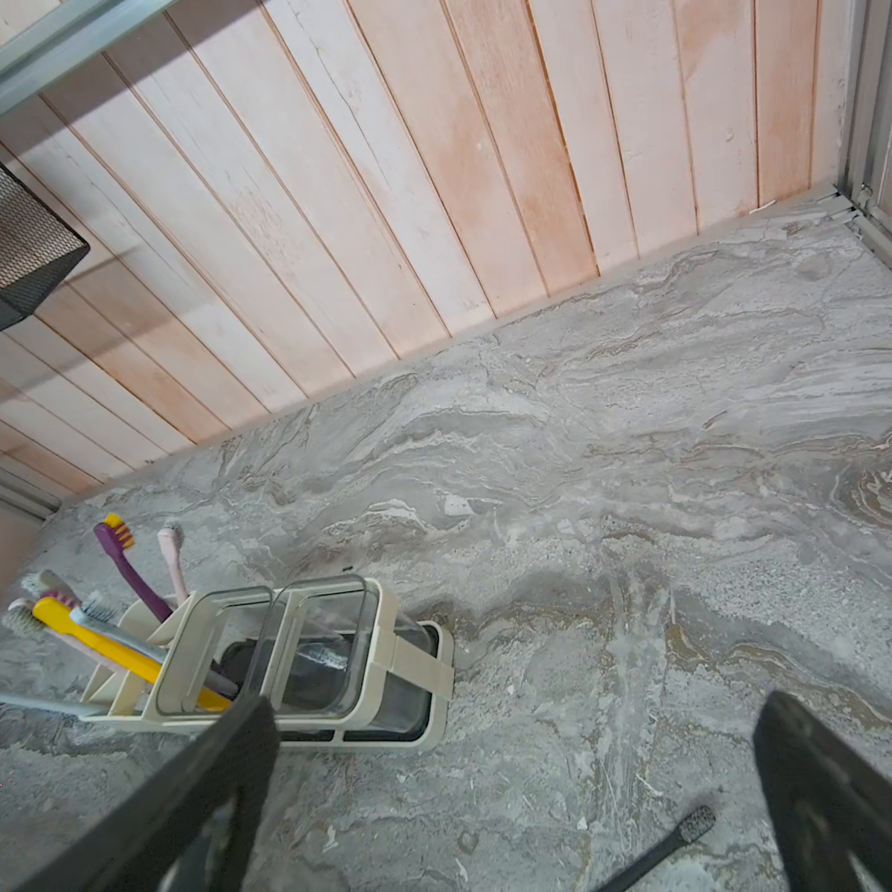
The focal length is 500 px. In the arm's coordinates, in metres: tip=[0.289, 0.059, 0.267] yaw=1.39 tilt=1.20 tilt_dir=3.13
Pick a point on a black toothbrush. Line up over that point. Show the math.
Black toothbrush: at (698, 822)
Spot straight below the gripper: (697, 833)
Offset right in the image ≈ 0.001 m
Offset up in the image ≈ 0.004 m
Image right, in the arm's axes = (cos(yaw), sin(yaw)) = (cos(1.39), sin(1.39)) = (0.180, 0.984)
Image up, in the arm's axes = (-sin(yaw), cos(yaw)) = (-0.984, 0.180)
Move = offset right · image right + offset up · image up = 0.001 · (0.180, 0.984) + 0.004 · (-0.984, 0.180) = (-0.004, 0.002) m
Target = tip + move = (0.289, 0.059) + (-0.004, 0.002) = (0.285, 0.061) m
Distance to move = √((-0.004)² + 0.002²) = 0.004 m
Lined up before moving (within 0.02 m)? 0.004 < 0.02, so yes
